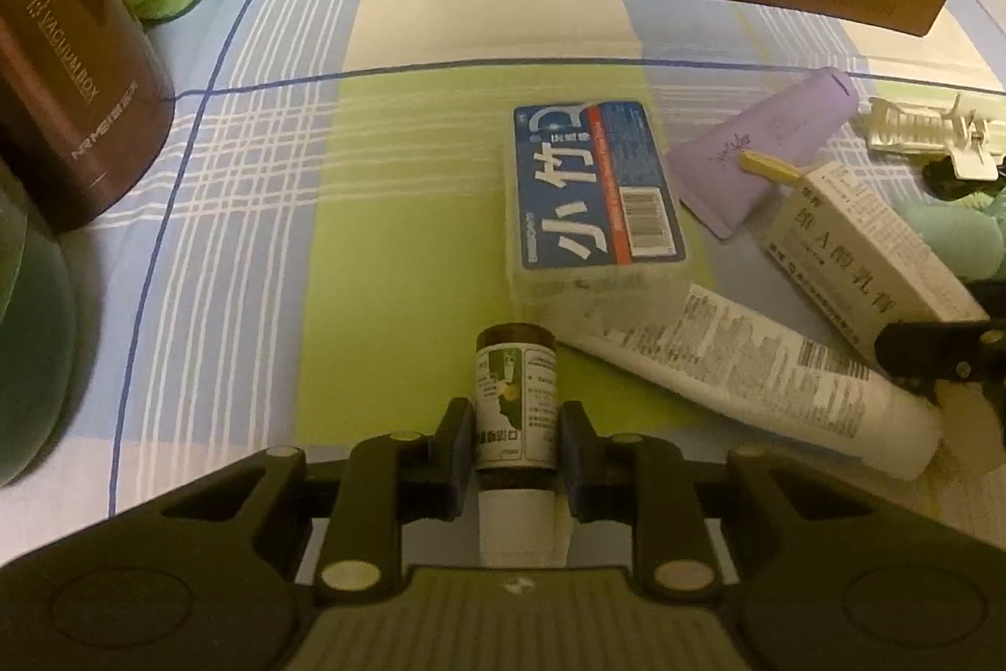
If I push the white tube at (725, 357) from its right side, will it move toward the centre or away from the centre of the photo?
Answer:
toward the centre
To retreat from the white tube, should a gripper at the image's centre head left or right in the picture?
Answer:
left
